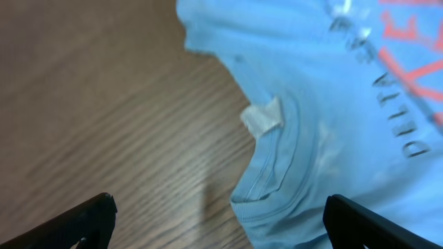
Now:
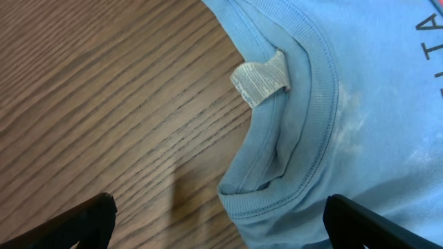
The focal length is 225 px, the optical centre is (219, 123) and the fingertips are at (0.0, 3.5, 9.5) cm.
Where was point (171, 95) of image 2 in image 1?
[196, 127]
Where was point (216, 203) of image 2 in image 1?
[228, 210]
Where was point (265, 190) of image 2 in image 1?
[265, 200]
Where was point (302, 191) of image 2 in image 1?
[294, 202]
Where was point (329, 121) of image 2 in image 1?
[312, 149]
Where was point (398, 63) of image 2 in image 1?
[361, 109]
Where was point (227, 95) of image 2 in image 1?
[237, 129]
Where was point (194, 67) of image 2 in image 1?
[213, 107]
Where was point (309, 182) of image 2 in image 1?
[299, 195]
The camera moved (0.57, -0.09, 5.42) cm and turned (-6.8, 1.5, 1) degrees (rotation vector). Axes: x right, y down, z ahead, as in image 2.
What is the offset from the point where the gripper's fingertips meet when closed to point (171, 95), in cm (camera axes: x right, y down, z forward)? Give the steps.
In image 1: (196, 127)
Lens distortion: small
Corrected for the turn = (196, 127) rotated by (6.8, -1.5, -1) degrees = (190, 101)
Disparity in x = 190 - 171 = 19 px
Pixels from centre = 190 - 219 = -29 px
Depth = (focal length × move right - pixels from centre × move ahead) / disparity = (225 × 0.57 - (-29) × 5.42) / 19 = (128.25 - (-157.18)) / 19 = 285.43 / 19 = 15.0 cm
Right of the camera = (x - centre x) × depth / focal length = (171 - 219) × 15.0 / 225 = -3.2 cm
Down from the camera = (y - centre y) × depth / focal length = (95 - 123) × 15.0 / 225 = -1.9 cm
Offset = (right, down, depth) - fingertips = (-3.2, -1.9, 15.0) - (0.0, 3.5, 9.5) = (-3.2, -5.4, 5.5) cm
Between the fingers? no
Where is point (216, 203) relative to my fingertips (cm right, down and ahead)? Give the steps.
In image 1: (228, 210)
Lens distortion: small
Corrected for the turn = (228, 210) rotated by (6.8, -1.5, -1) degrees = (223, 180)
Disparity in y = 180 - 203 = -23 px
Pixels from centre = 180 - 123 = 57 px
Depth = (focal length × move down - pixels from centre × move ahead) / disparity = (225 × (-0.09) - 57 × 5.42) / (-23) = (-20.25 - 308.94) / (-23) = -329.19 / (-23) = 14.3 cm
Right of the camera = (x - centre x) × depth / focal length = (216 - 219) × 14.3 / 225 = -0.2 cm
Down from the camera = (y - centre y) × depth / focal length = (203 - 123) × 14.3 / 225 = 5.1 cm
Offset = (right, down, depth) - fingertips = (-0.2, 5.1, 14.3) - (0.0, 3.5, 9.5) = (-0.2, 1.6, 4.8) cm
Between the fingers? no
